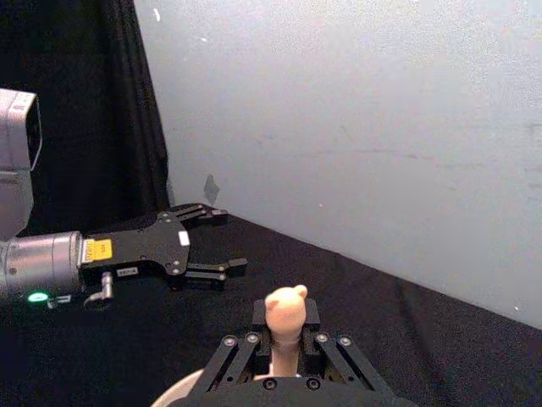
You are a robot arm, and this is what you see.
Relative to the camera, is the surface at x=213, y=32 nearer than the knobbed handle near x=286, y=315?
A. No B. Yes
A
Relative to the camera, is the surface at x=464, y=288 nearer than the surface at x=130, y=275?
A. Yes B. No
B
Relative to the camera, is the surface at x=431, y=236 nearer than the surface at x=344, y=365?
A. No B. Yes
A
Relative to the camera, is the surface at x=370, y=287 nearer than the surface at x=520, y=94?
A. No B. Yes
A
Give me the direct distance from the surface at x=431, y=236 to the knobbed handle near x=286, y=315.
A. 364 millimetres B. 703 millimetres
A
